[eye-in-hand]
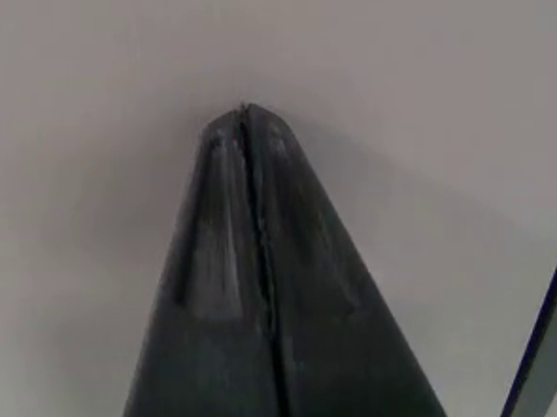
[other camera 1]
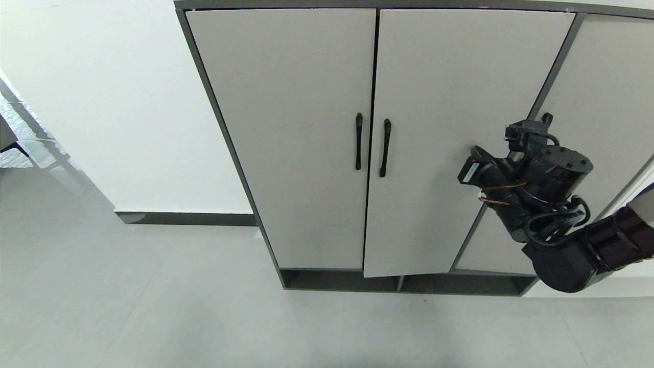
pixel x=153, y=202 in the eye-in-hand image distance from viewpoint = 148 mm
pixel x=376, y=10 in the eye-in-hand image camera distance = 122 mm
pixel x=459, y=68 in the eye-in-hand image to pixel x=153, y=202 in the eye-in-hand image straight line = 75 mm
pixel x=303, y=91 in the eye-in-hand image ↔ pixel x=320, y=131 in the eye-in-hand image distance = 11 mm
